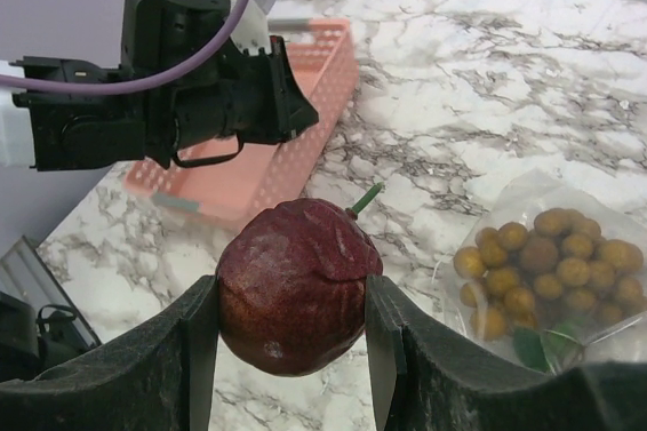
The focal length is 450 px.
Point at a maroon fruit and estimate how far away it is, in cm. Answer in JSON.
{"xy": [298, 286], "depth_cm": 13.2}
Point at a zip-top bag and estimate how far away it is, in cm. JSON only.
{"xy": [540, 256], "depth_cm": 35.1}
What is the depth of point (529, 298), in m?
0.345
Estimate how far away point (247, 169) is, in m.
0.607
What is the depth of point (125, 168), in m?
0.711
